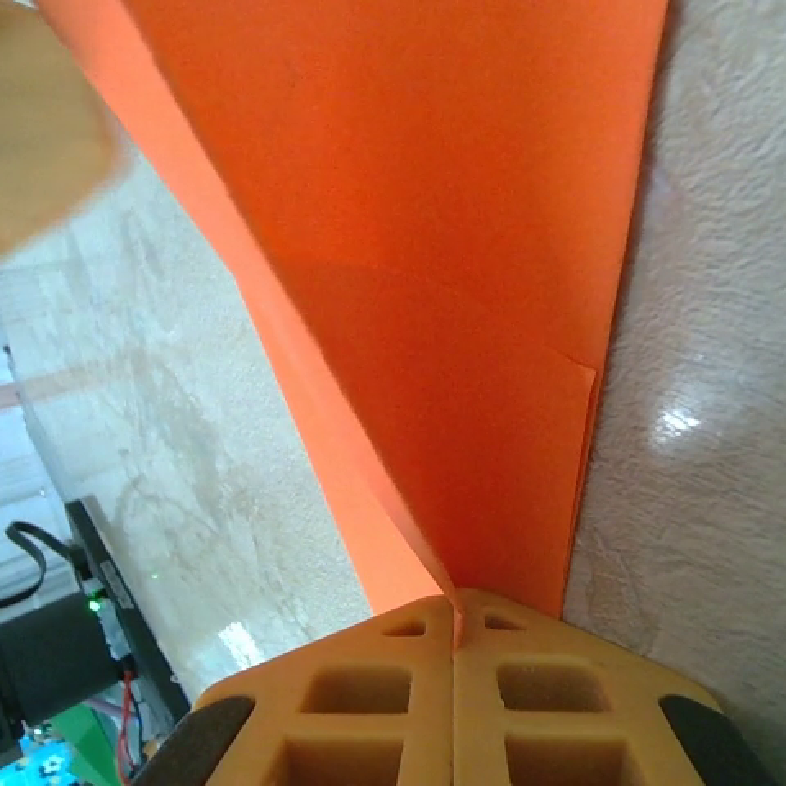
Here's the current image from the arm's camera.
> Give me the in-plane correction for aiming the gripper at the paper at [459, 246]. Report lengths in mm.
0 left and 56 up
